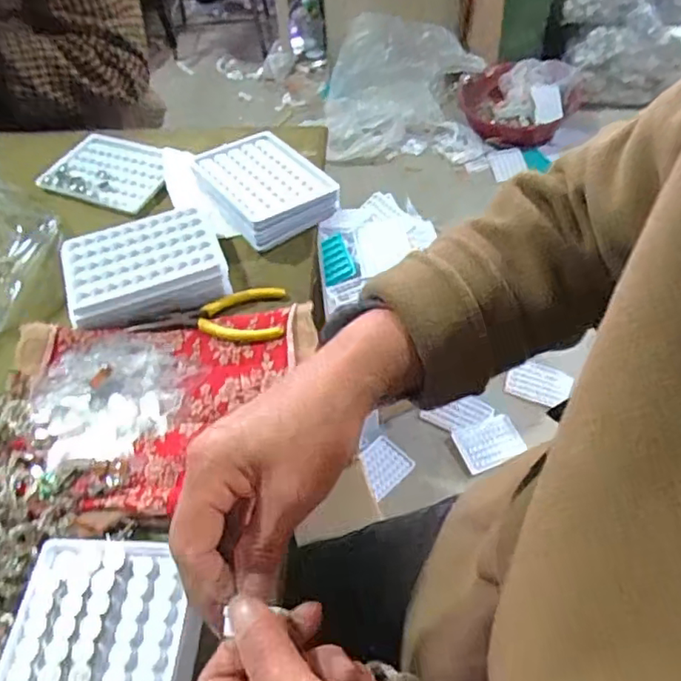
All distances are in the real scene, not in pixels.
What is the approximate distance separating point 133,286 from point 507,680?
1.257 feet

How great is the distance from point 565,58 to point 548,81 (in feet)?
0.275

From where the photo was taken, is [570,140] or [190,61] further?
[190,61]

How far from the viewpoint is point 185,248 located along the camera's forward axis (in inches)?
19.49

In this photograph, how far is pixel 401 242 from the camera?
3.493 ft

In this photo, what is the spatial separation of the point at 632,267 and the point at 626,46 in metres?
1.904

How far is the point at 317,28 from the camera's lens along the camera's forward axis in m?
2.132

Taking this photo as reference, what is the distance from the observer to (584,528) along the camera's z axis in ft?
0.658

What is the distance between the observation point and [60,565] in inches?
13.48

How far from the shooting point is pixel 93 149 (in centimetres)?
63.5

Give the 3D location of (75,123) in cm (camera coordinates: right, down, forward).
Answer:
(-36.4, -29.7, 80.6)

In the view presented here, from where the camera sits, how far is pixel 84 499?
1.249ft

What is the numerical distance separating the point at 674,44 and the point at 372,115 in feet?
2.968

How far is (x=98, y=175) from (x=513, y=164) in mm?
1395

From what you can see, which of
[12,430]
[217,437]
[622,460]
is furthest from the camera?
[12,430]

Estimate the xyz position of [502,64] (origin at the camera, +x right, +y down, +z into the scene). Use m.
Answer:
(0.514, -0.878, 1.859)

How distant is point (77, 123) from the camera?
811 millimetres

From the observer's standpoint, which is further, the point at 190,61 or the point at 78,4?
the point at 190,61

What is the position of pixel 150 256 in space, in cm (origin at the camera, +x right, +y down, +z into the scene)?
(-16.0, -7.1, 49.4)

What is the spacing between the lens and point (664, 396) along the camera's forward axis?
0.624 ft

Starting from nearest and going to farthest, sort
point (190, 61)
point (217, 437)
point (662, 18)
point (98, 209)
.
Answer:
point (217, 437)
point (98, 209)
point (662, 18)
point (190, 61)

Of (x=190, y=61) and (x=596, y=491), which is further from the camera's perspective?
(x=190, y=61)

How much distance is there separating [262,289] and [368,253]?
56.9 centimetres
